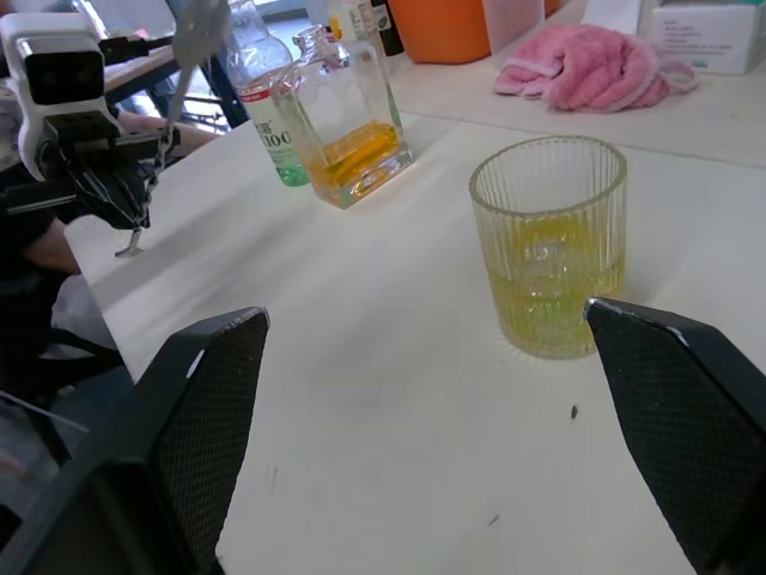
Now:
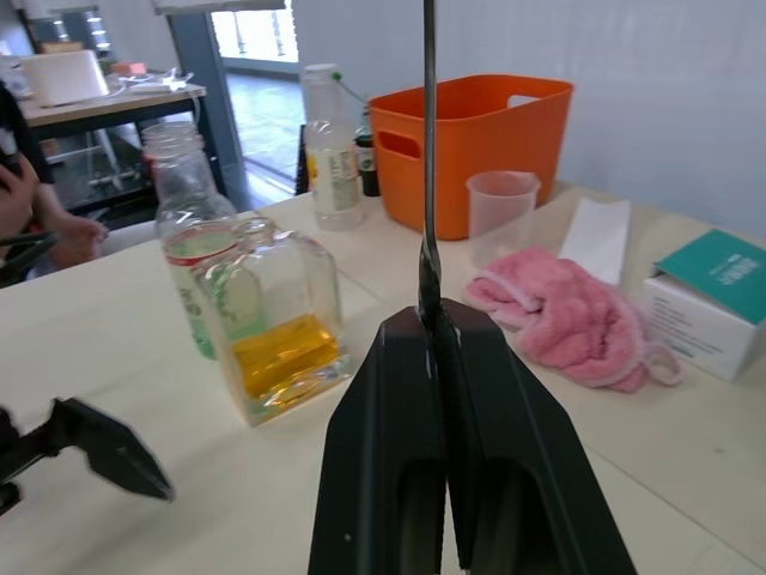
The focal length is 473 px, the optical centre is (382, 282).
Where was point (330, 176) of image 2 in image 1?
[354, 31]
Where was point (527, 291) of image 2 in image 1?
[549, 61]
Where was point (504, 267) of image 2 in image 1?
[526, 51]
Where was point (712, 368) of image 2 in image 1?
[726, 67]
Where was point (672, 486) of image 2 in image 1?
[693, 147]
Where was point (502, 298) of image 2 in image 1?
[528, 78]
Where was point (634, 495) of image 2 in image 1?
[662, 159]
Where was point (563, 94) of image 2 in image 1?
out of view
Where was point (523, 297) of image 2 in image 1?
[547, 69]
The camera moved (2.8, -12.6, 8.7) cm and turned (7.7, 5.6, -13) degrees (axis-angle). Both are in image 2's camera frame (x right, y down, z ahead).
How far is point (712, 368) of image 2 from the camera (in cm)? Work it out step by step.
Match in image 1: (726, 67)
Lens distortion: small
With the camera's turn undone = (726, 67) rotated by (-7.7, -5.6, 13) degrees = (677, 218)
Parallax in y = 218 - 368 = -150 px
Pixels from centre = 218 - 282 = -64 px
Depth = (focal length · move down - pixels from centre · move ahead) / parallax = (473 · (-12.6) - (-64) · 8.7) / (-150) = (-5959.8 - (-556.8)) / (-150) = -5403 / (-150) = 36.0 cm
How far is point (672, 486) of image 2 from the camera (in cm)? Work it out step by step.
Match in image 1: (693, 147)
Lens distortion: small
With the camera's turn undone = (693, 147) rotated by (-7.7, -5.6, 13) degrees = (639, 281)
Parallax in y = 281 - 486 = -205 px
Pixels from centre = 281 - 282 = -1 px
Depth = (focal length · move down - pixels from centre · move ahead) / parallax = (473 · (-12.6) - (-1) · 8.7) / (-205) = (-5959.8 - (-8.7)) / (-205) = -5951.1 / (-205) = 29.0 cm
